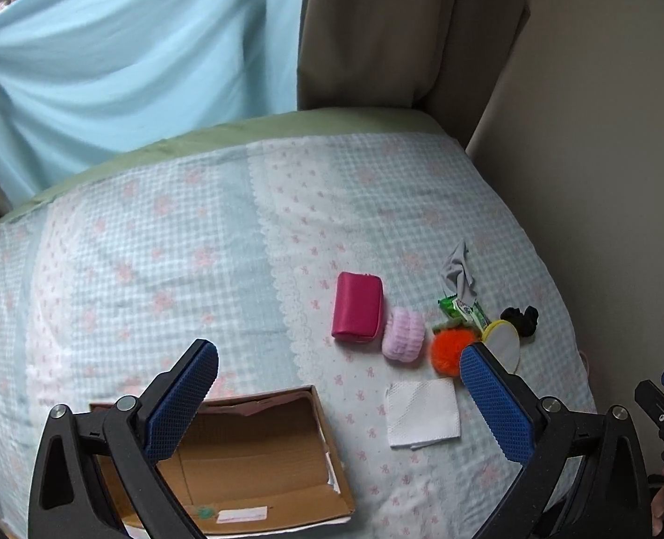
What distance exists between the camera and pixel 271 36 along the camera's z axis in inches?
24.48

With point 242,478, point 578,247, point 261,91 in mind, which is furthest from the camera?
point 261,91

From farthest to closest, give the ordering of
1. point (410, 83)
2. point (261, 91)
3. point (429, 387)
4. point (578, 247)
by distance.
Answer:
point (261, 91) > point (410, 83) > point (578, 247) > point (429, 387)

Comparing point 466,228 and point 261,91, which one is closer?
point 466,228

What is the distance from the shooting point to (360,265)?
490 mm

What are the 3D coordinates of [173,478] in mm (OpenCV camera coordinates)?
(-239, 314, 294)

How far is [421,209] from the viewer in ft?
1.81

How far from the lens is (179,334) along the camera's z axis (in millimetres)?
408

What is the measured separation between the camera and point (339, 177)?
57.2cm

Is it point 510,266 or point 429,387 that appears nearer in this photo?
point 429,387

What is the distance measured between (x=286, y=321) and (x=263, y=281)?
3.00 inches

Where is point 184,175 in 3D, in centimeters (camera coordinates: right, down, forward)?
(-32.0, -20.1, 54.2)

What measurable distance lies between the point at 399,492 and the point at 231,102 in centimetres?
108.8

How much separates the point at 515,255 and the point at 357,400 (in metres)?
0.43

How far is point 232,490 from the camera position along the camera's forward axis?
305 millimetres

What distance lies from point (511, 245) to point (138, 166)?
0.88 metres

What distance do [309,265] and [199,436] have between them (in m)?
0.33

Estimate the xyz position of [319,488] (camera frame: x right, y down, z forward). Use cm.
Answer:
(-1.9, 29.9, 30.9)

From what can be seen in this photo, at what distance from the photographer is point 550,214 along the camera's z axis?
0.61m

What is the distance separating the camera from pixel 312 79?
2.092ft

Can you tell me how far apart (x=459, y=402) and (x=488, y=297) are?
0.20 m

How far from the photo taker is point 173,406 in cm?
7.8

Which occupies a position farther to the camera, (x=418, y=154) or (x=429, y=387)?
(x=418, y=154)
